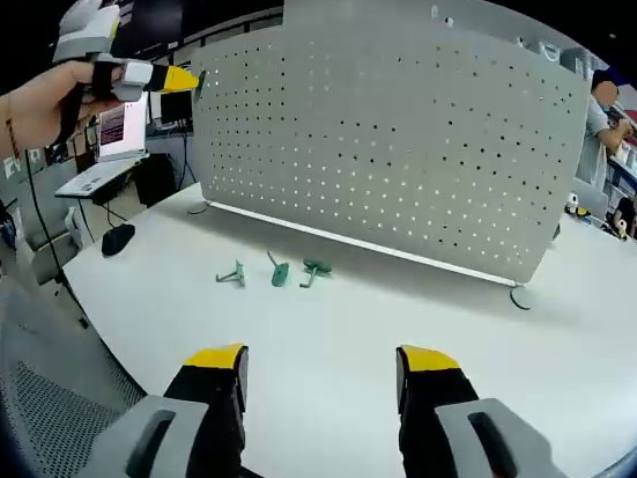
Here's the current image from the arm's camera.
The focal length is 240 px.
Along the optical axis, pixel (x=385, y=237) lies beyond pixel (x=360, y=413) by 20.7 cm.
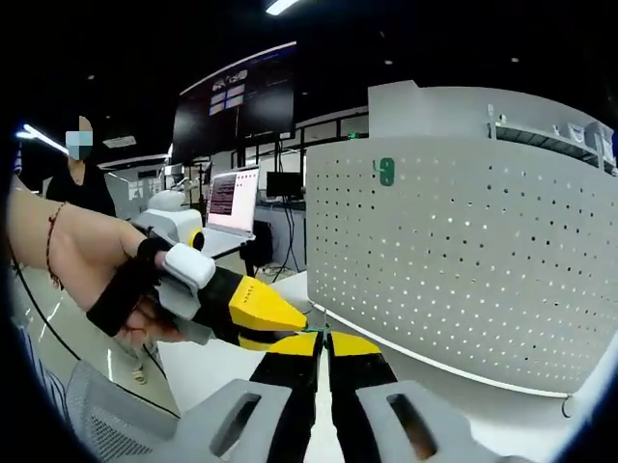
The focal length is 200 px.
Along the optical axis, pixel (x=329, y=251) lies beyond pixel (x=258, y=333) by 29.7 cm.
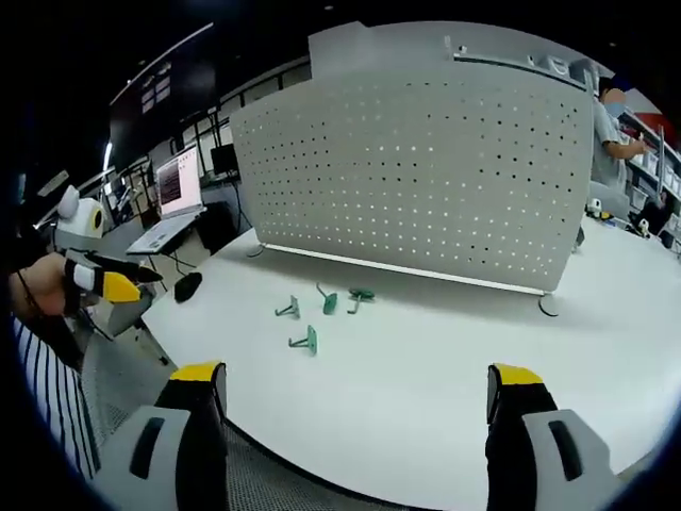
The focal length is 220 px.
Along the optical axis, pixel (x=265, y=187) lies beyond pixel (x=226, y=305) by 7.3 cm.
